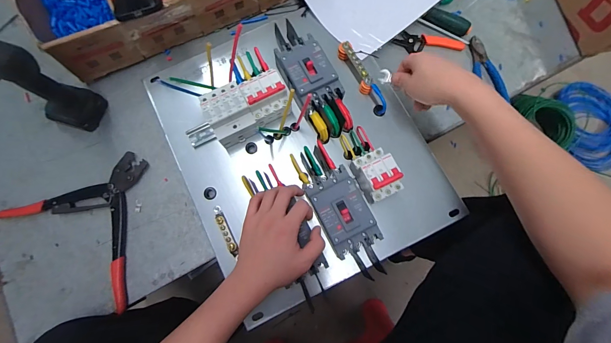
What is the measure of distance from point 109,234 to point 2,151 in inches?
10.38

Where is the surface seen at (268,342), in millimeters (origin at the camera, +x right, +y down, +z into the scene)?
(-113, 512, 905)

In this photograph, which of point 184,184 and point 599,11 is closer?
point 184,184

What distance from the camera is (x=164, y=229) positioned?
1.712ft

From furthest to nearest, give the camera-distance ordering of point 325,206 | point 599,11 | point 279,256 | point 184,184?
point 599,11, point 184,184, point 325,206, point 279,256

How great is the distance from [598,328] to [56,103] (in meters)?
0.772

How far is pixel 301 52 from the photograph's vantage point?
1.709 feet

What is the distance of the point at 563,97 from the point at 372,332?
1.051 meters

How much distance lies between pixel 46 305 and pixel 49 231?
0.411 ft

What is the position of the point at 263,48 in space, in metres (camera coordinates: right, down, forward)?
(-0.084, -0.248, 0.588)

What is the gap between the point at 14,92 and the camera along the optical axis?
53.3 cm

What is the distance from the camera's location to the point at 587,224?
13.42 inches

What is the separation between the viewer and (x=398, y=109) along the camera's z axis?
0.571 metres

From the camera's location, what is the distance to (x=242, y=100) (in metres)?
0.489

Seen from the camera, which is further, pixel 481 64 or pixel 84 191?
pixel 481 64

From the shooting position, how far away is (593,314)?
1.021 ft

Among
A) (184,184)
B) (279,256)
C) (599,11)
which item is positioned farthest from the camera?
(599,11)

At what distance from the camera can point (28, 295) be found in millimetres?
490

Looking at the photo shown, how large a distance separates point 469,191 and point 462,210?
1.977 ft

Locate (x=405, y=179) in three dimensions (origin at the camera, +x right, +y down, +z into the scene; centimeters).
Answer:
(17.8, 1.4, 55.0)

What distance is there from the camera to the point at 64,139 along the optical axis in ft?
1.770

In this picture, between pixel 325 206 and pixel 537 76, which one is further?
pixel 537 76

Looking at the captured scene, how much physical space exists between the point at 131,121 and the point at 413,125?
533mm
